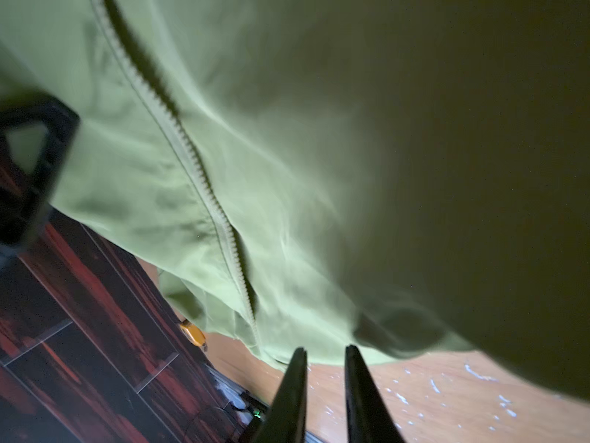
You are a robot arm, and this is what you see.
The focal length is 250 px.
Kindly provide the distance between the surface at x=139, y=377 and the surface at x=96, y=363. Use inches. Estimated: 4.1 inches.
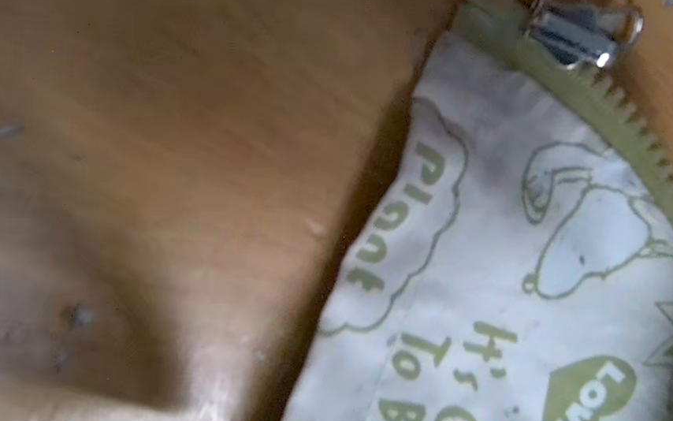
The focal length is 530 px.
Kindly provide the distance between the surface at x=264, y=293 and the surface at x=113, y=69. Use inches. Estimated: 1.9 inches.
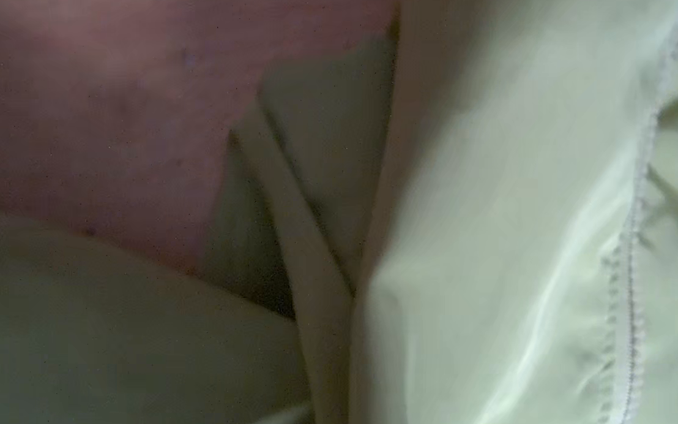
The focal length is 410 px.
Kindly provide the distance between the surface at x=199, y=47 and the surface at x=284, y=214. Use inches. Estimated: 2.4 inches.
